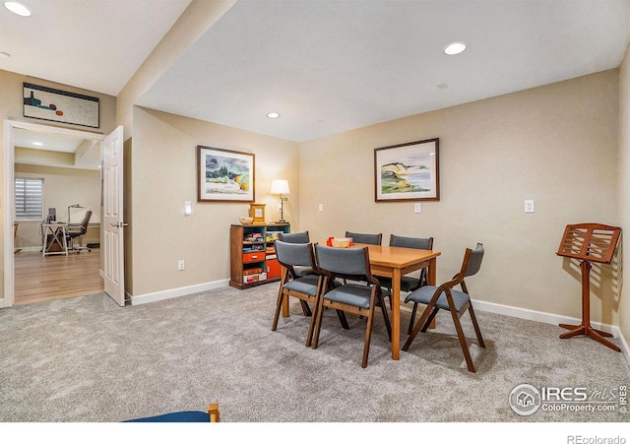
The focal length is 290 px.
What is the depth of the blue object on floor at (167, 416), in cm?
90.4
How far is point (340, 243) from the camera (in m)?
2.74
